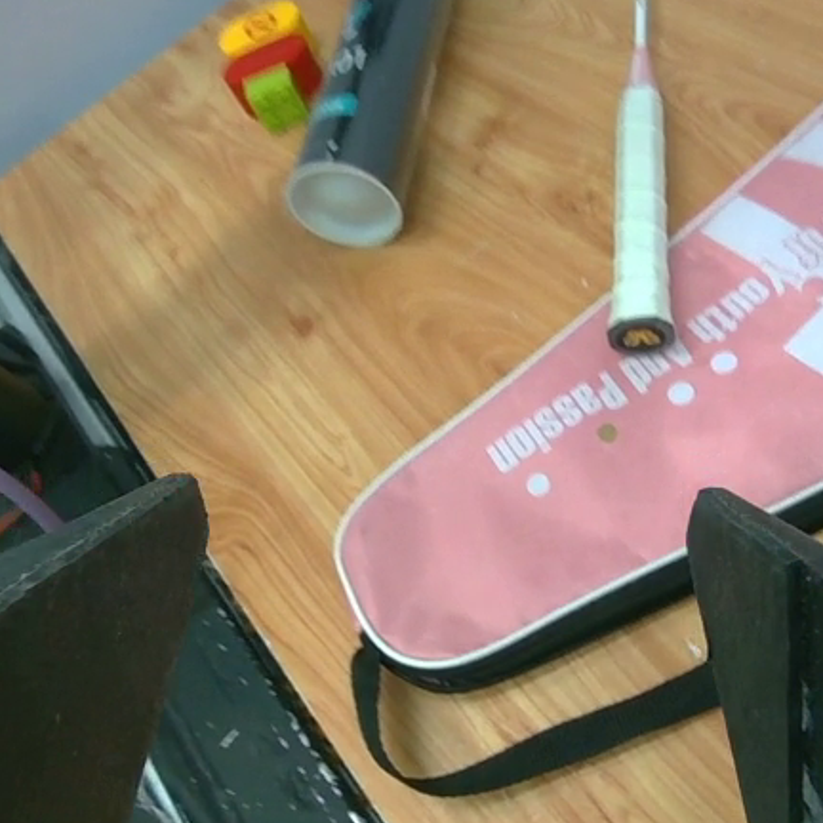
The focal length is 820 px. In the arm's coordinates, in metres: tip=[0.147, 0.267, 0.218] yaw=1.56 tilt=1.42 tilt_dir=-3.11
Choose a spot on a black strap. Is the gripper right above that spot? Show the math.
Black strap: pixel (665, 705)
Where the gripper would land: (607, 701)
Offset right in the image ≈ 0.023 m
Offset up in the image ≈ -0.002 m
Image right, in the arm's axes = (cos(yaw), sin(yaw)) = (cos(1.56), sin(1.56)) = (0.011, 1.000)
Image up, in the arm's axes = (-sin(yaw), cos(yaw)) = (-1.000, 0.011)
Move = offset right × image right + offset up × image up = 0.023 × (0.011, 1.000) + (-0.002) × (-1.000, 0.011) = (0.002, 0.023) m
Target = tip + move = (0.147, 0.267) + (0.002, 0.023) = (0.149, 0.290) m
Length of the move = √(0.002² + 0.023²) = 0.023 m
Lined up (within 0.02 m)? 0.023 ≥ 0.02, so no
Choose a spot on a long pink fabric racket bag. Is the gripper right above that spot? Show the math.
Long pink fabric racket bag: pixel (515, 530)
Where the gripper would land: (607, 701)
Offset right in the image ≈ -0.033 m
Offset up in the image ≈ 0.071 m
Image right, in the arm's axes = (cos(yaw), sin(yaw)) = (cos(1.56), sin(1.56)) = (0.011, 1.000)
Image up, in the arm's axes = (-sin(yaw), cos(yaw)) = (-1.000, 0.011)
Move = offset right × image right + offset up × image up = -0.033 × (0.011, 1.000) + 0.071 × (-1.000, 0.011) = (-0.071, -0.032) m
Target = tip + move = (0.147, 0.267) + (-0.071, -0.032) = (0.076, 0.235) m
Length of the move = √((-0.071)² + (-0.032)²) = 0.078 m
Lined up (within 0.02 m)? 0.078 ≥ 0.02, so no
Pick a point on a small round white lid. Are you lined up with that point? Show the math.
Small round white lid: pixel (345, 210)
Where the gripper would land: (607, 701)
Offset right in the image ≈ -0.124 m
Offset up in the image ≈ 0.267 m
Image right, in the arm's axes = (cos(yaw), sin(yaw)) = (cos(1.56), sin(1.56)) = (0.011, 1.000)
Image up, in the arm's axes = (-sin(yaw), cos(yaw)) = (-1.000, 0.011)
Move = offset right × image right + offset up × image up = -0.124 × (0.011, 1.000) + 0.267 × (-1.000, 0.011) = (-0.268, -0.121) m
Target = tip + move = (0.147, 0.267) + (-0.268, -0.121) = (-0.121, 0.146) m
Length of the move = √((-0.268)² + (-0.121)²) = 0.294 m
Lined up (within 0.02 m)? 0.294 ≥ 0.02, so no
